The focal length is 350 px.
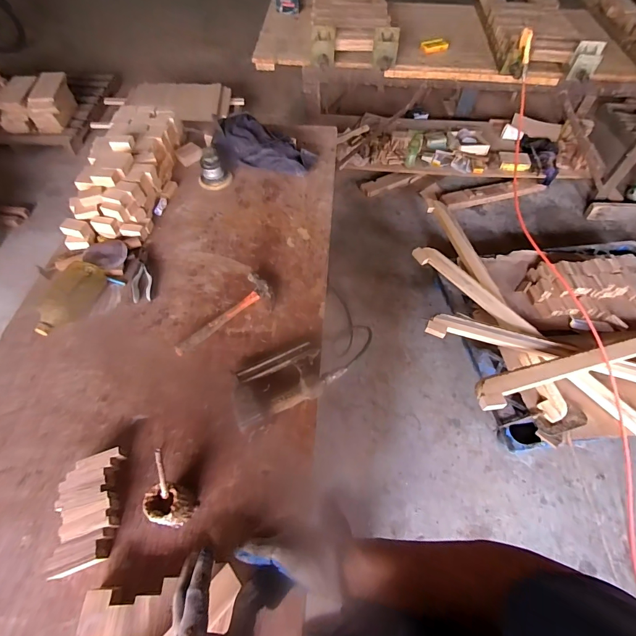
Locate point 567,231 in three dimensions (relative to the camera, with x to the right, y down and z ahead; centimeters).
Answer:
(159.3, -55.1, 224.5)

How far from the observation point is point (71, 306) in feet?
2.987

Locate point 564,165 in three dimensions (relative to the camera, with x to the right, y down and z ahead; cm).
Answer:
(154.6, -96.0, 220.6)

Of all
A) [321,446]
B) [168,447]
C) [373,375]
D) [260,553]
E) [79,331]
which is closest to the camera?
[260,553]

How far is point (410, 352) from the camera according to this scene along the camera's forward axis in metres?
1.694

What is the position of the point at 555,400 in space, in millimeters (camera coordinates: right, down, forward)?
(944, 328, 1396)

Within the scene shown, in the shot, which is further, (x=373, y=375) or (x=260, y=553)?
(x=373, y=375)

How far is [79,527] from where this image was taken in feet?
2.093

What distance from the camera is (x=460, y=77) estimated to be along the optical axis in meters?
1.661

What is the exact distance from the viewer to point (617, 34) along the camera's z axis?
1.725 meters

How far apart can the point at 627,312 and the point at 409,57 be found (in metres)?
1.769

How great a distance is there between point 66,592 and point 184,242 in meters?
0.854

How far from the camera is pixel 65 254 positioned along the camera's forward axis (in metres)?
0.997

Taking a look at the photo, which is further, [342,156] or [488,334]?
[342,156]

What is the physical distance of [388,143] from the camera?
223.4 cm

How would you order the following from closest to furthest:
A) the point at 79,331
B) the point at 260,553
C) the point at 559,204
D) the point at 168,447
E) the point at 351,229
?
the point at 260,553
the point at 168,447
the point at 79,331
the point at 351,229
the point at 559,204

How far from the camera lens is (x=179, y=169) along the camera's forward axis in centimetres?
125.8

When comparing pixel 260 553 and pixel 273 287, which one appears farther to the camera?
pixel 273 287

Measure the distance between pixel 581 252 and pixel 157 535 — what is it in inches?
86.26

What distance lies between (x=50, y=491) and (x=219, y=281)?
1.955 ft

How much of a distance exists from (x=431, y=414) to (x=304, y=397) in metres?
0.932

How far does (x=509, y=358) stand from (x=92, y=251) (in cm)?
161.9

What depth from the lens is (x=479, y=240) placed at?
2154 millimetres
